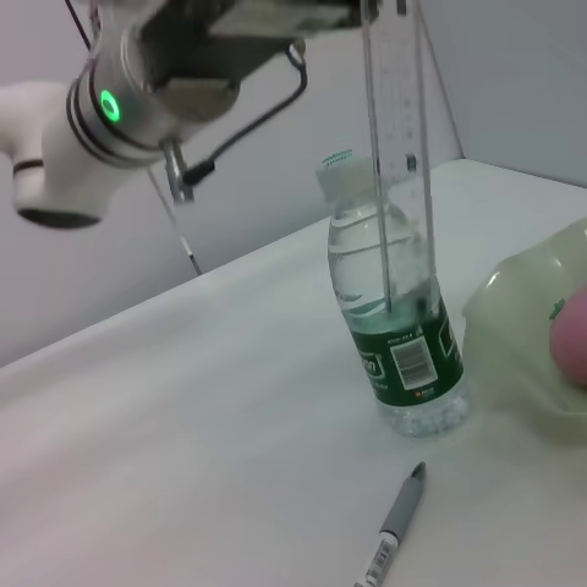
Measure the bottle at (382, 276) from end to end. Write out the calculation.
Actual size ≈ 17.8 cm
Edges: (343, 153), (432, 433)
Apparent size = √((432 - 343)² + (433 - 153)²) = 294 px
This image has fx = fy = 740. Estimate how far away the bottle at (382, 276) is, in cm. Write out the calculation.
Depth = focal length × actual size / apparent size = 740 × 17.8 / 294 = 44.8 cm
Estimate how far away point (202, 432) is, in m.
0.547
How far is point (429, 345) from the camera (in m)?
0.430
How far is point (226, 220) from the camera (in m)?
0.867
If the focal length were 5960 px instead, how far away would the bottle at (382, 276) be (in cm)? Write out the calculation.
Depth = focal length × actual size / apparent size = 5960 × 17.8 / 294 = 360.8 cm
